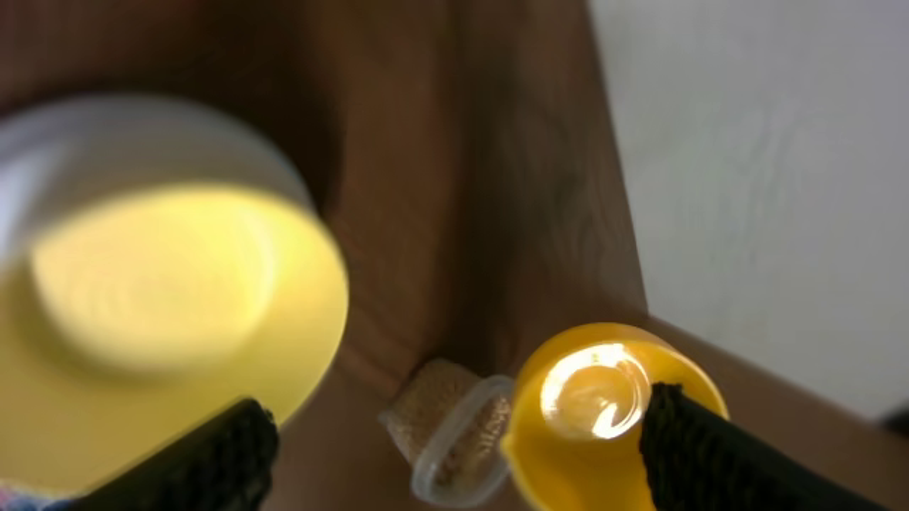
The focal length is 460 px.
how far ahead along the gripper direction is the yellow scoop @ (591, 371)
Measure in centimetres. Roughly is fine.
About 5 centimetres.
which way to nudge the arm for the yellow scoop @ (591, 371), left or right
Right.
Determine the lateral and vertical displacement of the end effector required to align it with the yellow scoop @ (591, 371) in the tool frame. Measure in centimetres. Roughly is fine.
Right by 4 centimetres, down by 3 centimetres.
